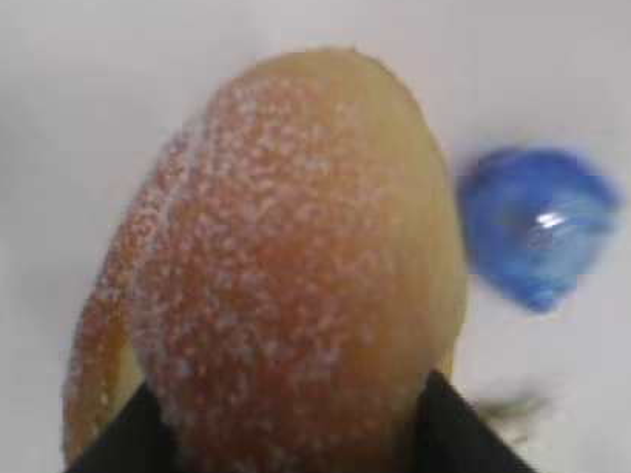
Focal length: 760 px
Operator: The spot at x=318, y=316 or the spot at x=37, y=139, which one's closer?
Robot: The spot at x=318, y=316 sits closer.
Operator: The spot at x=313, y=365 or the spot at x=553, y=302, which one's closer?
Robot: The spot at x=313, y=365 sits closer.
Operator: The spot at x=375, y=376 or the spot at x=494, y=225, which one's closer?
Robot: The spot at x=375, y=376 sits closer.
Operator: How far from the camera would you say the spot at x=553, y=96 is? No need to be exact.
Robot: Its depth is about 16 centimeters.
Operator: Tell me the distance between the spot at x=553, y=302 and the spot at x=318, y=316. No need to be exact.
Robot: Close to 10 centimeters.
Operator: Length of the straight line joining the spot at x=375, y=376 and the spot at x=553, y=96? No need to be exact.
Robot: Around 9 centimeters.
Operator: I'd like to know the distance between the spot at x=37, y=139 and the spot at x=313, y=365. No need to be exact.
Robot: Approximately 8 centimeters.
